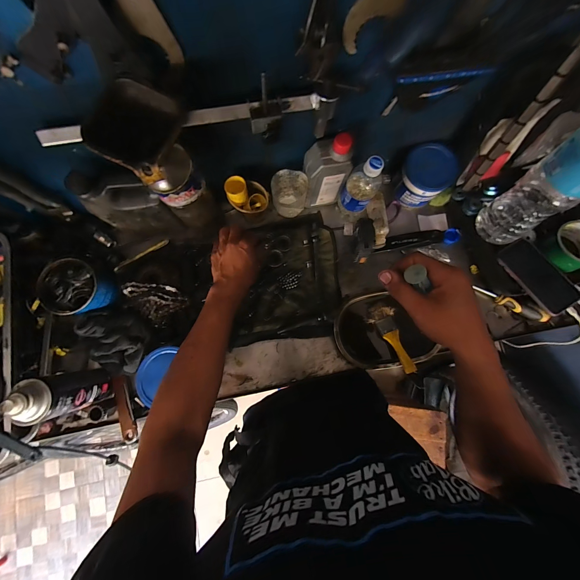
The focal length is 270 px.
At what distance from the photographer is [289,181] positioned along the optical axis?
1.865ft

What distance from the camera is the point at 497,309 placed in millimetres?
588

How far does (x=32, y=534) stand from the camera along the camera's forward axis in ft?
4.024

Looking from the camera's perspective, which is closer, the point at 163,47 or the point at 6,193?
the point at 163,47

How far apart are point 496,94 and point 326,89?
0.280 m

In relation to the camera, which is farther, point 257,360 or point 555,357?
point 555,357

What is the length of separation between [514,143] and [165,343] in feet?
2.612

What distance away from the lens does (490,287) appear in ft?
1.935

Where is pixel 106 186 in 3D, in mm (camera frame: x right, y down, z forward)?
(-286, -162, 423)

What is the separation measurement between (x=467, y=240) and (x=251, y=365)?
54.5 cm

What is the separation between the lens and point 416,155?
21.12 inches

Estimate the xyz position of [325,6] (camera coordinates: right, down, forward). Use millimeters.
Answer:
(37, -295, 283)

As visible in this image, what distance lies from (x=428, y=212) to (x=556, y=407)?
0.849 meters

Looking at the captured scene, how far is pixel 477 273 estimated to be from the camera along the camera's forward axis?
603 mm

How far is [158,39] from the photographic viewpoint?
0.289m

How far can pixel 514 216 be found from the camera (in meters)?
0.517

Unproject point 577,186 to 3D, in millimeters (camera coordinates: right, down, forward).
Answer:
(406, -146, 384)

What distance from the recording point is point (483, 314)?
0.598 metres

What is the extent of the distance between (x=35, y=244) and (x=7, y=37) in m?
0.432

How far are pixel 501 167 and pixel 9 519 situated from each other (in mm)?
2264

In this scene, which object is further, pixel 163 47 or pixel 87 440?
pixel 87 440

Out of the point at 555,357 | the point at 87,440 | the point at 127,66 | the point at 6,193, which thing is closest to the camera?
the point at 127,66

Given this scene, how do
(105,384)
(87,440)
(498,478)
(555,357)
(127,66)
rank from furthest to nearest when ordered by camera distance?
(87,440), (555,357), (105,384), (498,478), (127,66)
